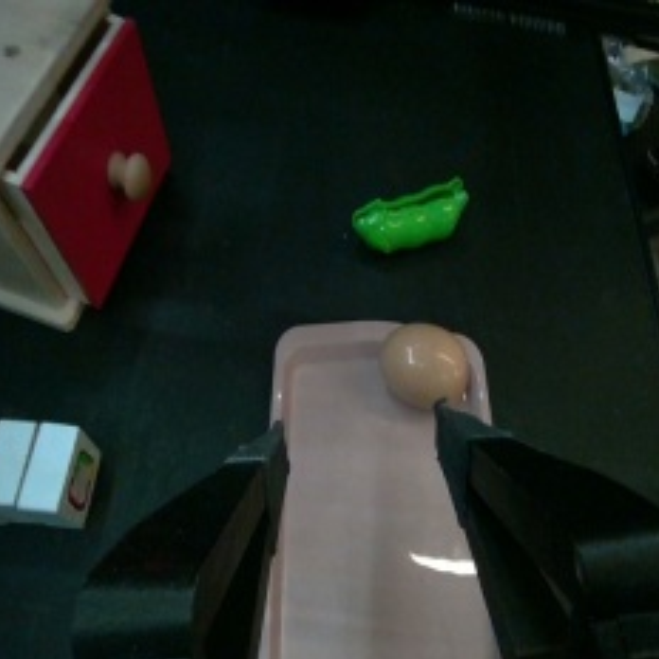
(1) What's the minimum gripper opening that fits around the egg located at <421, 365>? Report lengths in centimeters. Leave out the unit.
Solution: 5.6
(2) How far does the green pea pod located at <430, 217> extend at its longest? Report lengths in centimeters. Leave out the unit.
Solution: 8.6
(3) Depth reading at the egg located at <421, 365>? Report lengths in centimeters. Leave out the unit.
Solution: 28.7
